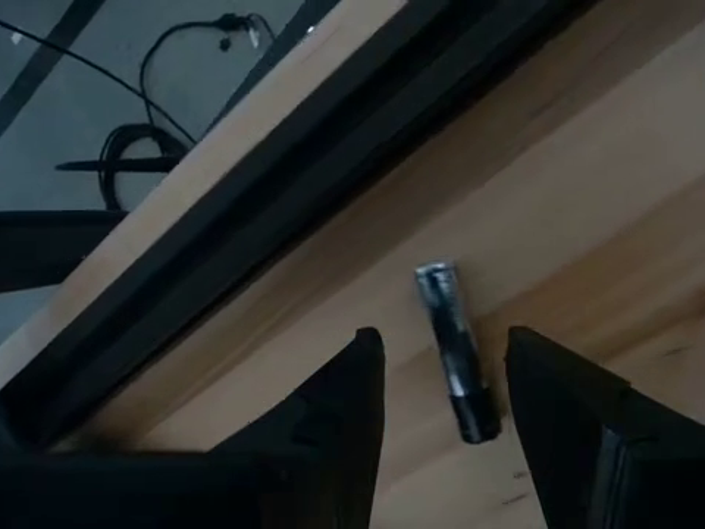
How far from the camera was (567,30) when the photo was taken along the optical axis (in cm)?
9.8

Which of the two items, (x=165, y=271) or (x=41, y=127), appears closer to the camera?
(x=165, y=271)

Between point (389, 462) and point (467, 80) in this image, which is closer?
point (467, 80)

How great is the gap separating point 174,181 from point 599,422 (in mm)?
126

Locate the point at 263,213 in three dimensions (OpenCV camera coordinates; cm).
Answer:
(-2.1, -1.2, 11.5)

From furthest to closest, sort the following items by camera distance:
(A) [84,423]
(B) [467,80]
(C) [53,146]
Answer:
(C) [53,146], (A) [84,423], (B) [467,80]

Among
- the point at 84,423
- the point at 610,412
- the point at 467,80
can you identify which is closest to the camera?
the point at 610,412

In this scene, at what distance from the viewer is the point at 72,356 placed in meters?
0.142

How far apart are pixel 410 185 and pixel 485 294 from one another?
0.032 m

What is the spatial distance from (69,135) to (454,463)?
1.488m

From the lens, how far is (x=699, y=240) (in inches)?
3.63

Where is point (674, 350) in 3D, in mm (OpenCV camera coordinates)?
(70, 19, 96)

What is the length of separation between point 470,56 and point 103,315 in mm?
114

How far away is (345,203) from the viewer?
4.82 inches

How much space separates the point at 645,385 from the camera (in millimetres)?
99

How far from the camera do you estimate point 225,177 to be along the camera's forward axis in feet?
0.378

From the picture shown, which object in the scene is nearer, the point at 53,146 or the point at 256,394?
the point at 256,394

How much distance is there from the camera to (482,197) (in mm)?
109

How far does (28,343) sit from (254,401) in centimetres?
8.7

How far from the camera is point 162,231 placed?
0.144 metres

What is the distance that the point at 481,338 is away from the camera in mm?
112

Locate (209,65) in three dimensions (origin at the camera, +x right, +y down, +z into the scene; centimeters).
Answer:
(-32.7, -45.8, 112.4)

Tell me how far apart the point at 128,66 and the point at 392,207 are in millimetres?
1324
